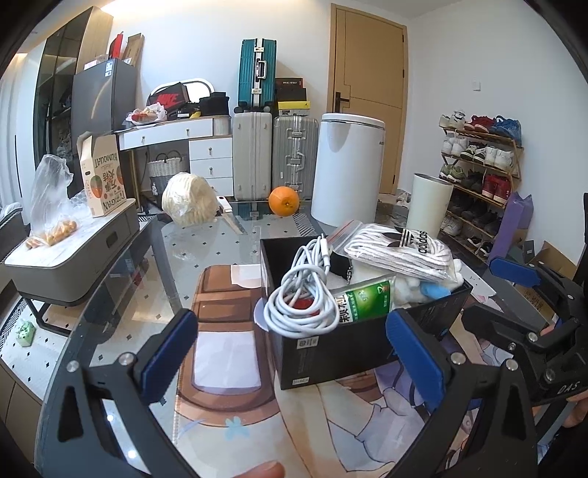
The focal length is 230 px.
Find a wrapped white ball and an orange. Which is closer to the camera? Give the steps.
Wrapped white ball: pixel (189, 204), depth ≈ 37.5 cm
Orange: pixel (283, 201), depth ≈ 44.1 cm
Comparison: 37.5 < 44.1
Answer: wrapped white ball
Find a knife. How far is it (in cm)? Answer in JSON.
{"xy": [231, 217], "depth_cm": 45.6}
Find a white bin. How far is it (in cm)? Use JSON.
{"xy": [349, 169], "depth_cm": 39.6}
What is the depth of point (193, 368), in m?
0.159
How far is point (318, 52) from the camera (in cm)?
157.7
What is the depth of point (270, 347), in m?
0.190
